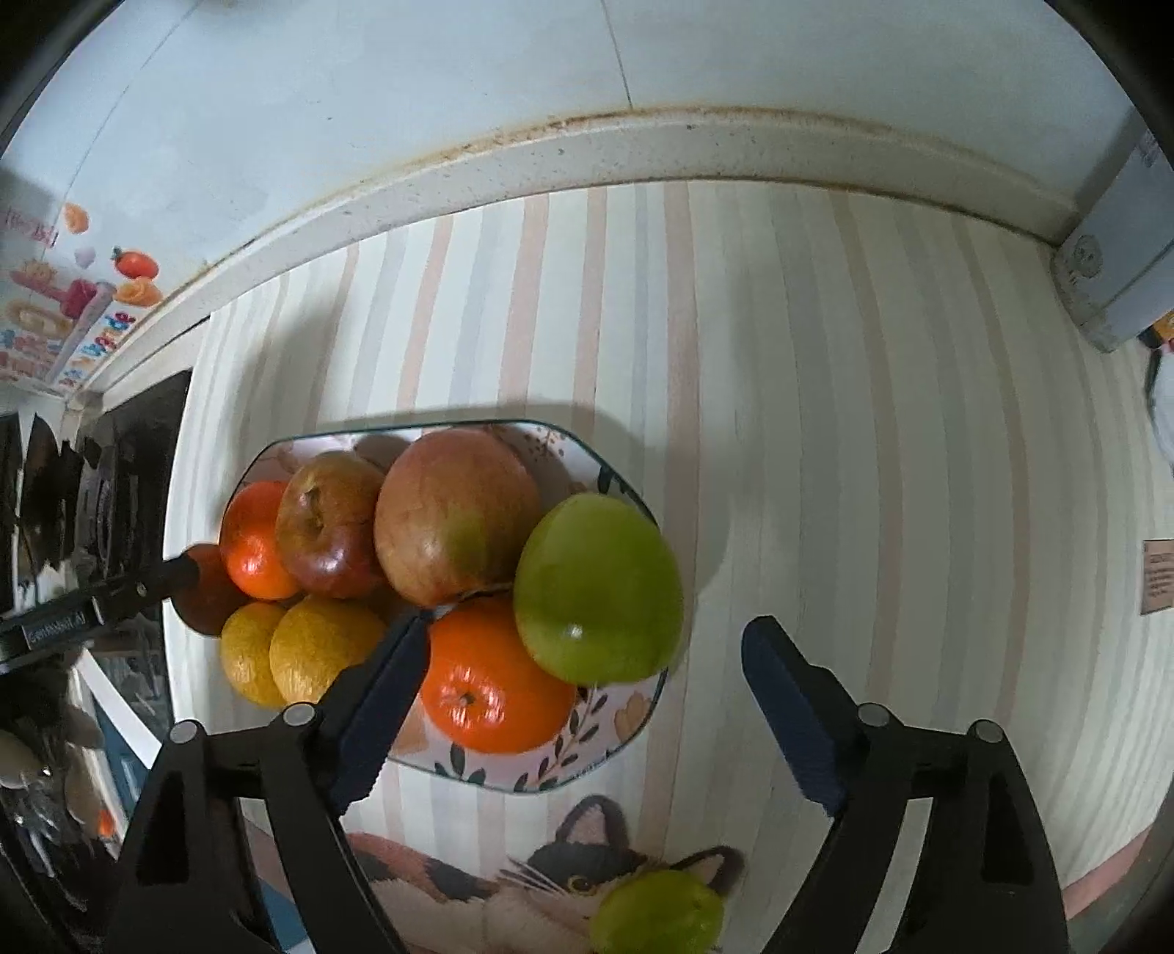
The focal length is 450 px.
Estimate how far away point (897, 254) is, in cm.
17.4
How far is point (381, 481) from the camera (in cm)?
17.1
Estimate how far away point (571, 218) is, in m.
0.220
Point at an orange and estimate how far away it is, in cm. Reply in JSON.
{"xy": [483, 690], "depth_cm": 14.0}
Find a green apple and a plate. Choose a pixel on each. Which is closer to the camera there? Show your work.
Green apple: at (596, 588), depth ≈ 12.4 cm
Plate: at (609, 717), depth ≈ 16.3 cm
Comparison: 12.4 < 16.3
Closer to the camera: green apple
